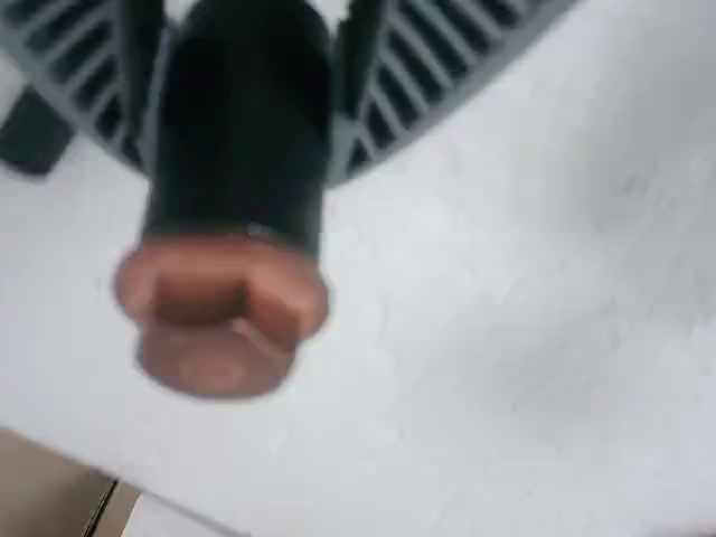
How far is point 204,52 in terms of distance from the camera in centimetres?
11.7

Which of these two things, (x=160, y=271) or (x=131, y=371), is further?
(x=131, y=371)

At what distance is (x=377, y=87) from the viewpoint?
106mm

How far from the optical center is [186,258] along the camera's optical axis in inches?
3.65

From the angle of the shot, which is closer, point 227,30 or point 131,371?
point 227,30

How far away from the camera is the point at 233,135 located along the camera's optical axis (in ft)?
0.344

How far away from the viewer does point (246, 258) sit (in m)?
0.093

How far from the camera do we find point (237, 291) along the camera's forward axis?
9.4 cm

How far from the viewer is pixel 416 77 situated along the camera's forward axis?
103mm

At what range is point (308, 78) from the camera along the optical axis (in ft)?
0.396

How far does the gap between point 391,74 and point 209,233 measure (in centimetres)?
4.8

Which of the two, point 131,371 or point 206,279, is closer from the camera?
point 206,279

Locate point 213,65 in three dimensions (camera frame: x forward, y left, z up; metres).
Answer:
(0.114, 0.031, 0.044)

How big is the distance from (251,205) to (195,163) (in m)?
0.016

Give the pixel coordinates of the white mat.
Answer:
(537, 291)

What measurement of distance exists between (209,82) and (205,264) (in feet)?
0.146

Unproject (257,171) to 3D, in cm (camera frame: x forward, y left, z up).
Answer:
(10.2, 1.9, 1.8)

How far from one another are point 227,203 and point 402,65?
4.4 centimetres

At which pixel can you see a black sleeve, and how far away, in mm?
(241,112), 108 mm
